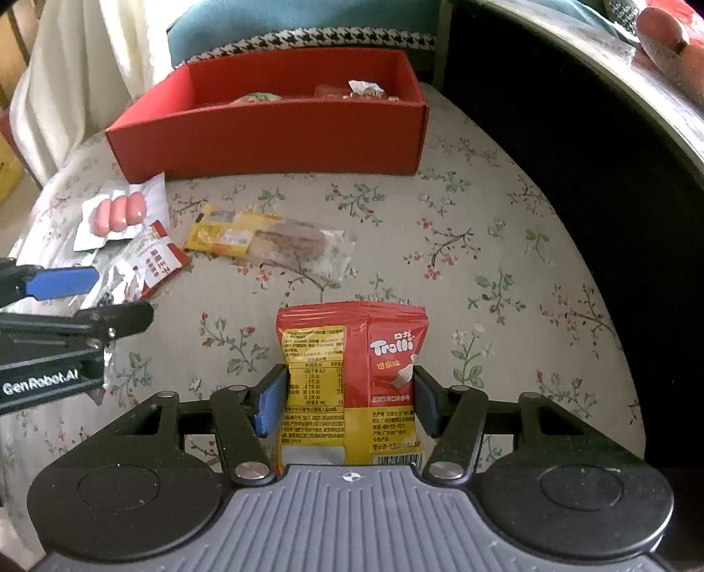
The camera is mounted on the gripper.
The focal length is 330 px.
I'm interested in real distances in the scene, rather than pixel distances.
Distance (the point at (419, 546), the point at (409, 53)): 48.9 cm
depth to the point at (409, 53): 35.1 cm
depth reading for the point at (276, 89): 34.7 cm
